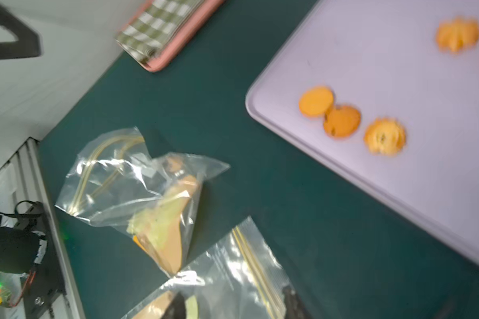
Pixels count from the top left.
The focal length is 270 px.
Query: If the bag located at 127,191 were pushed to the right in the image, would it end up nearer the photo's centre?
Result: yes
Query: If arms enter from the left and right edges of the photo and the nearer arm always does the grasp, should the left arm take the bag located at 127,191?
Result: yes
